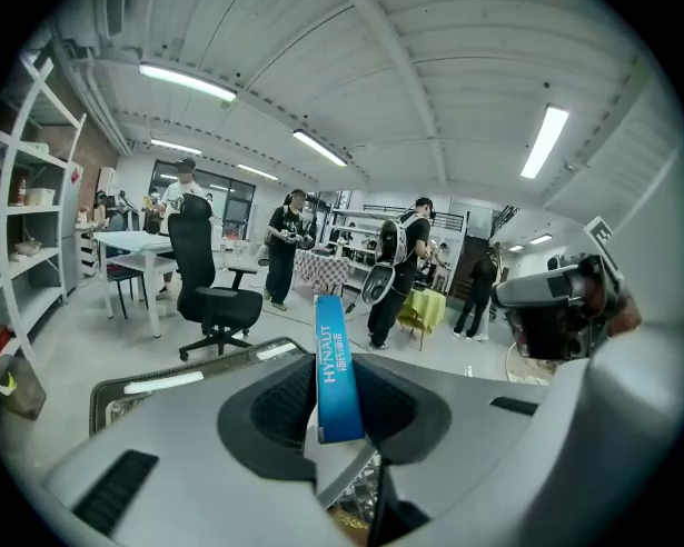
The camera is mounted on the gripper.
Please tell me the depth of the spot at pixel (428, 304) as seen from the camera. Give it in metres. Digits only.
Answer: 1.69
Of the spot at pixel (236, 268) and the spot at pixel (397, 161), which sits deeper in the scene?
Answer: spot at pixel (397, 161)
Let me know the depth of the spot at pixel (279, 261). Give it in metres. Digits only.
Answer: 2.09
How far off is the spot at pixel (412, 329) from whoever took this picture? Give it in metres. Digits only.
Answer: 2.40
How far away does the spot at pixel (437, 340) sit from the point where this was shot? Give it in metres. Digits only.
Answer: 2.22
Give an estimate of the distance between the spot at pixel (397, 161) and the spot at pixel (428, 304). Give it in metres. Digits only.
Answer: 2.80
